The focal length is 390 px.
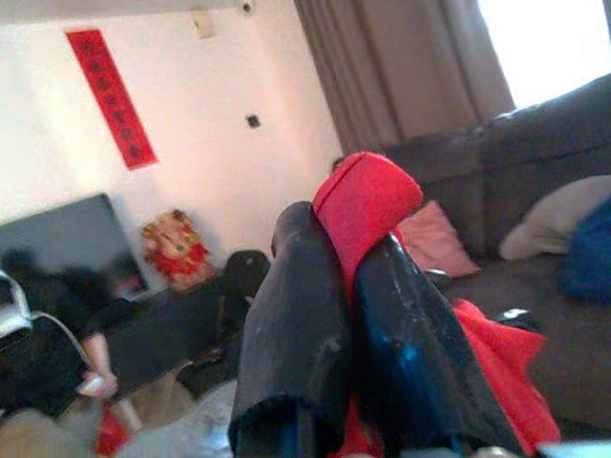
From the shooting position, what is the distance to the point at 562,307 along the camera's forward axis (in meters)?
0.843

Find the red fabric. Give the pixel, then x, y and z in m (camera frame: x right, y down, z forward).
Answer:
(368, 197), at (0.011, -0.005, 0.071)

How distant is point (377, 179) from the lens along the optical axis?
71 mm

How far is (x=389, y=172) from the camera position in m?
0.071

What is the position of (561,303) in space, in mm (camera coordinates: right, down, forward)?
(566, 181, 853)

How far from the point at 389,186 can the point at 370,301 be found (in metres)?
0.022

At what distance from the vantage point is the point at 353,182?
0.242 feet

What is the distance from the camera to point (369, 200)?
0.071 metres

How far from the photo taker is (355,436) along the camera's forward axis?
0.211 ft

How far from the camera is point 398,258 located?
0.064 meters

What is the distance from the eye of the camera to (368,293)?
61mm

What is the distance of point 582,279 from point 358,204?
99.0cm

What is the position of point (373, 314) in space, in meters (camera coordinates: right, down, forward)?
(0.010, 0.014, 0.059)
